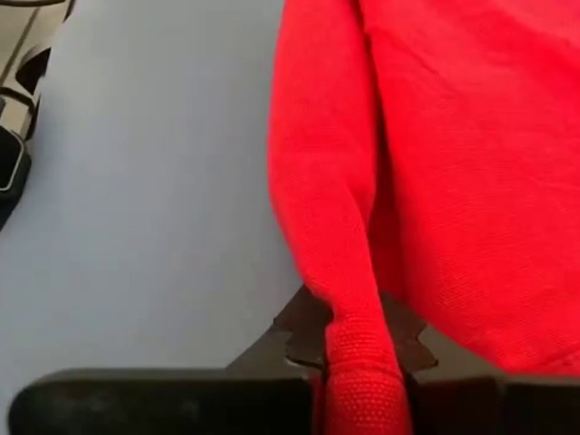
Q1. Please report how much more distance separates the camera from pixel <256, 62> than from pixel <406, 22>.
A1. Estimated 4.5 centimeters.

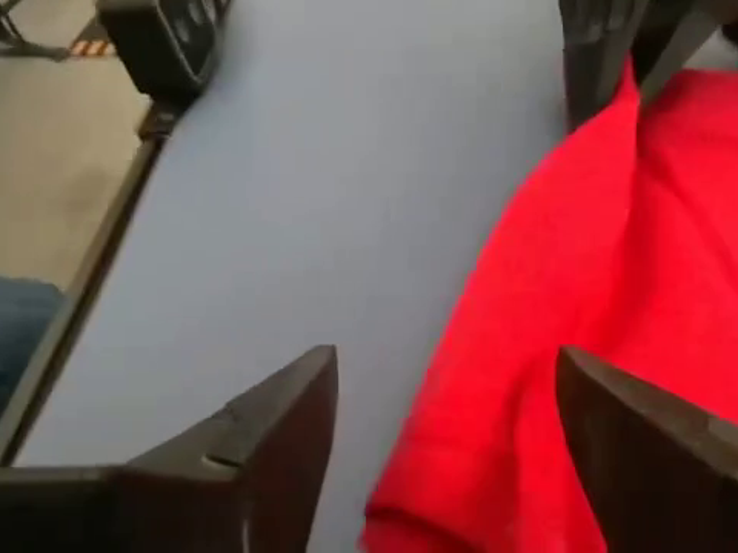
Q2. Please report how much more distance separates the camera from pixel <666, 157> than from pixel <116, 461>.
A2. Estimated 4.0 centimeters.

